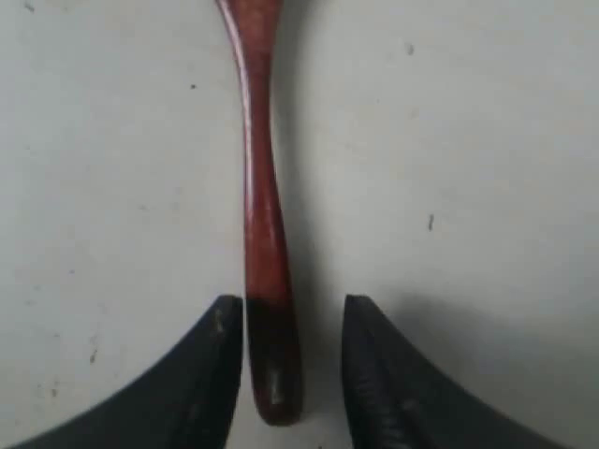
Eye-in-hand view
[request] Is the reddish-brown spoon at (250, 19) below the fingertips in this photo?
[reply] No.
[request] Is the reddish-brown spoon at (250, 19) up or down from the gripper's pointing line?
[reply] It's up in the gripper's frame.
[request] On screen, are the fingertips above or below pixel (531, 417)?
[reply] In the camera image, the fingertips are above pixel (531, 417).
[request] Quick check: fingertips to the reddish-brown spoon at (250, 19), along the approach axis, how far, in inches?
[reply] 1.3 inches in the pointing direction.
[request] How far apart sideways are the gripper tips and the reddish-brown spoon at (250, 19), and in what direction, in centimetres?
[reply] Best guess: 1.2 centimetres left.
